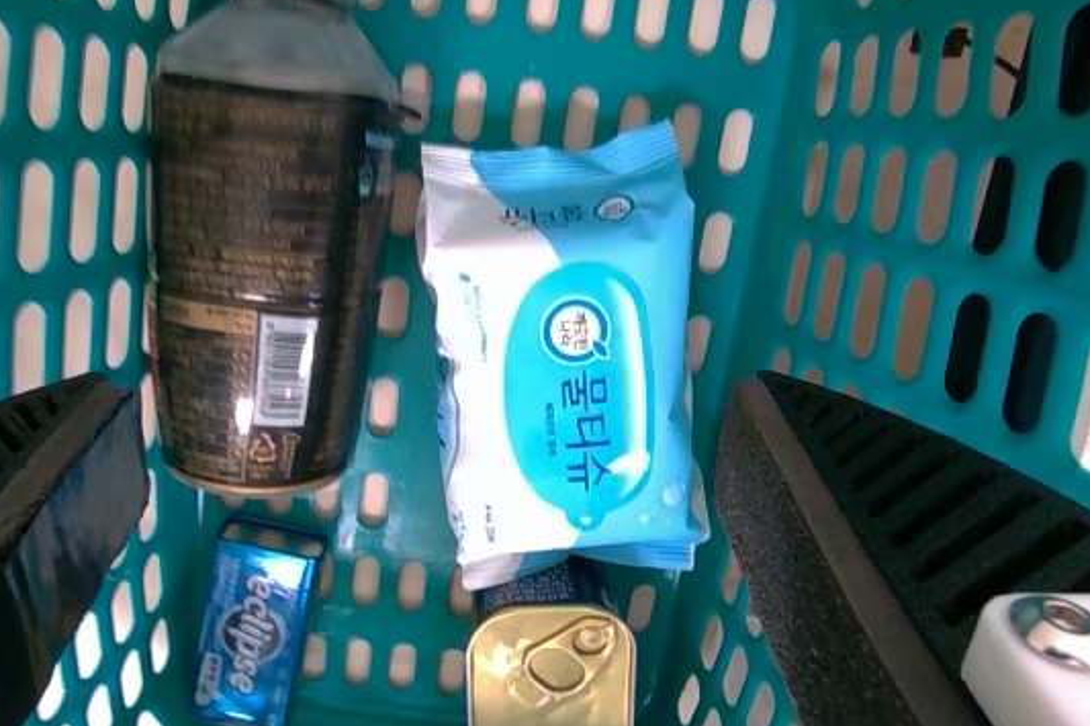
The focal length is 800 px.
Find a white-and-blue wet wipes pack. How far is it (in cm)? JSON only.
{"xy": [569, 358], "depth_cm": 23.6}
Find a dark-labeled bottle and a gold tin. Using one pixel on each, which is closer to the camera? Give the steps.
Dark-labeled bottle: pixel (266, 238), depth ~ 20.9 cm
Gold tin: pixel (551, 716), depth ~ 27.2 cm
Depths: 20.9 < 27.2
Closer to the camera: dark-labeled bottle
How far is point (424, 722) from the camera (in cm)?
32.5
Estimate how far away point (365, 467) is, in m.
0.301
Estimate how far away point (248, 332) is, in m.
0.216
